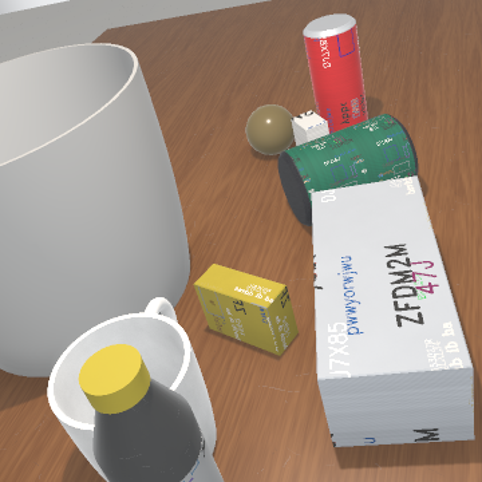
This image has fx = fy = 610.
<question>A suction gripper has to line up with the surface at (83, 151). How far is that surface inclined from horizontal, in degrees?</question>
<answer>about 90 deg</answer>
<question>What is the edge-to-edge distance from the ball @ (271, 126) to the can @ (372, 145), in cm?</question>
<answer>about 8.2 centimetres</answer>
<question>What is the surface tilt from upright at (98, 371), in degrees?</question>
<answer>about 90 deg</answer>
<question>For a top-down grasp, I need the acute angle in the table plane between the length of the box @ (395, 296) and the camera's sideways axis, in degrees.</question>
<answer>about 86 deg</answer>
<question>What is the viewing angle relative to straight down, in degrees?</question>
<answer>about 54 deg</answer>
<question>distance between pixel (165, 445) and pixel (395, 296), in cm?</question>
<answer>about 18.1 centimetres</answer>
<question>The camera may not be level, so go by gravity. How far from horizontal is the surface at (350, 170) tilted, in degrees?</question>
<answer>about 59 deg</answer>
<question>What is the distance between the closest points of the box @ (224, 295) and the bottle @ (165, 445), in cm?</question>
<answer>about 11.8 centimetres</answer>
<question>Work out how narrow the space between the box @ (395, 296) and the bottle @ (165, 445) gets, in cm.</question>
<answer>about 7.3 centimetres</answer>
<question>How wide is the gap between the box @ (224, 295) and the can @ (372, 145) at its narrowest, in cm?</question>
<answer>about 10.4 centimetres</answer>
